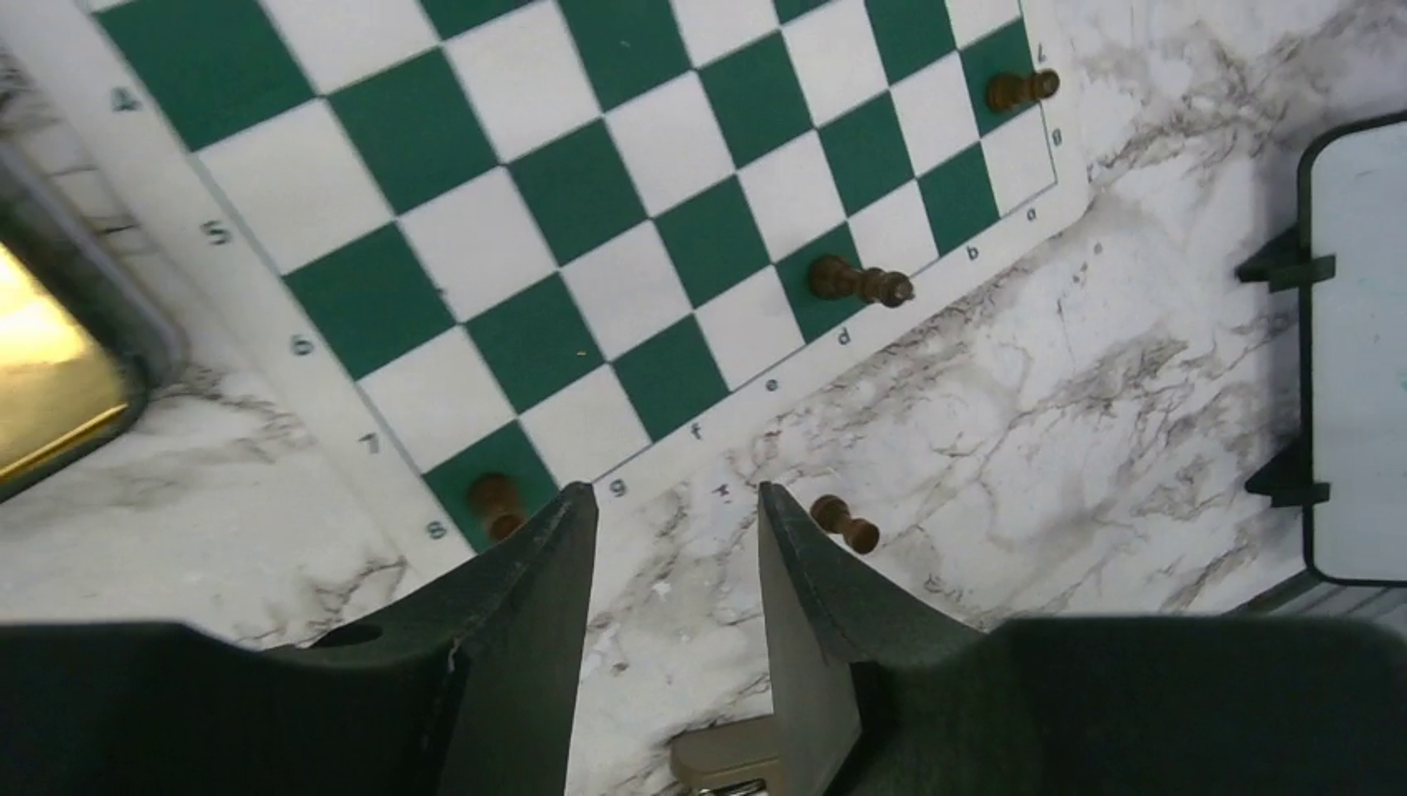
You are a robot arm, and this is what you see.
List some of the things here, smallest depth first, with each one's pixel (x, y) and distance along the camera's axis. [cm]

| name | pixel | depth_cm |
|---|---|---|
| gold tray with gray rim | [83, 349] | 15.3 |
| brown wooden chess piece | [495, 499] | 23.7 |
| green and white chessboard | [545, 244] | 23.8 |
| brown wooden chess piece | [832, 277] | 27.4 |
| brown wooden chess piece | [1007, 92] | 29.2 |

